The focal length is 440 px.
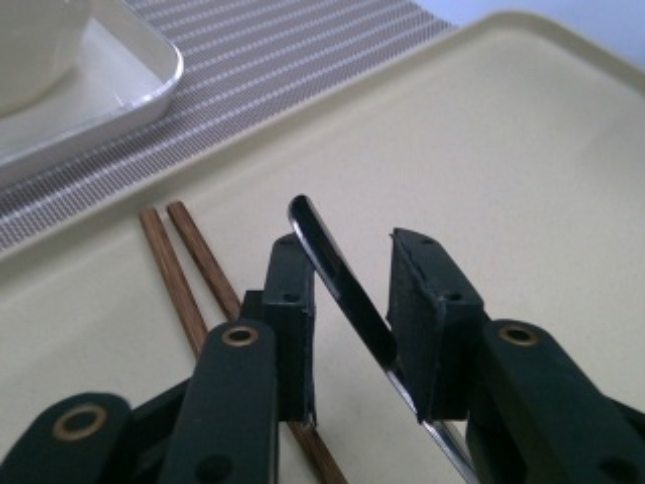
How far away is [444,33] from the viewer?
0.277m

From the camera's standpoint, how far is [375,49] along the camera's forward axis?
0.835ft

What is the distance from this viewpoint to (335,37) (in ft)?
0.837

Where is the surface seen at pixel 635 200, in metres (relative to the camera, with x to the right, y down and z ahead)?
(0.150, -0.020, 0.214)

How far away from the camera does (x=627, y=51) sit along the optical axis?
0.300 m

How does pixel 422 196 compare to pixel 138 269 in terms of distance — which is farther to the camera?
pixel 422 196

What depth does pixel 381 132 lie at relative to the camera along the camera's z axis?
0.695 feet

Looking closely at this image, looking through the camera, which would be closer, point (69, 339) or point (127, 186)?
point (69, 339)

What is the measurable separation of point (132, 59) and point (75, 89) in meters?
0.033

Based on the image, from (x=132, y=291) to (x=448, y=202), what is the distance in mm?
133

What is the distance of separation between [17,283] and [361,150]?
0.475 ft

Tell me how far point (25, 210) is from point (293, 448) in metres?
0.128

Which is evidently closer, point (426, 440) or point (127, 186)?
point (426, 440)

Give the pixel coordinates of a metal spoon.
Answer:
(343, 275)

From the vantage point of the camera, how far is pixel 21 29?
142 millimetres

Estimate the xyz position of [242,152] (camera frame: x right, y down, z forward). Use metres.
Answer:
(-0.034, -0.038, 0.182)

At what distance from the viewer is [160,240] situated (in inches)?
6.00

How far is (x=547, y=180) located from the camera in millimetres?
212
